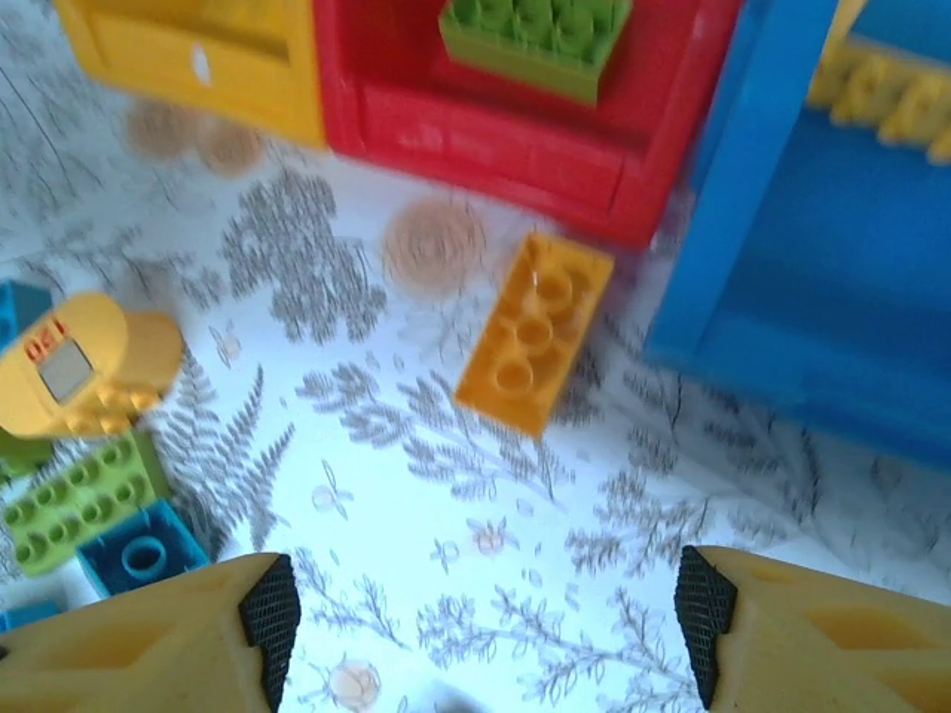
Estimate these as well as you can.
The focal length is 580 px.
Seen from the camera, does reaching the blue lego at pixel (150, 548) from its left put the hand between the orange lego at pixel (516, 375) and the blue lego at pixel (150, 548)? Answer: No.
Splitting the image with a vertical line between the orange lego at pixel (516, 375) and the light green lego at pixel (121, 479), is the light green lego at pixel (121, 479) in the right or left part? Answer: Left.
